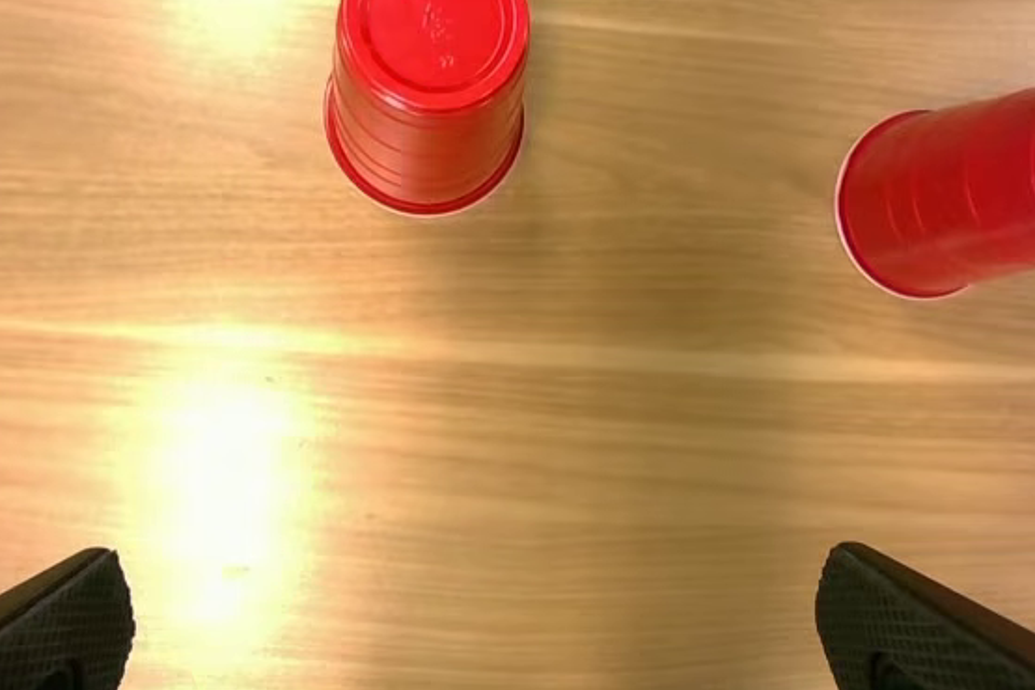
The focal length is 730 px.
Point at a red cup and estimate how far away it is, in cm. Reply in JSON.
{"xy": [433, 21], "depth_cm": 23.7}
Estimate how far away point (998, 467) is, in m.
0.381
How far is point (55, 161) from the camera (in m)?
0.333
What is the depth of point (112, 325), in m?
0.338
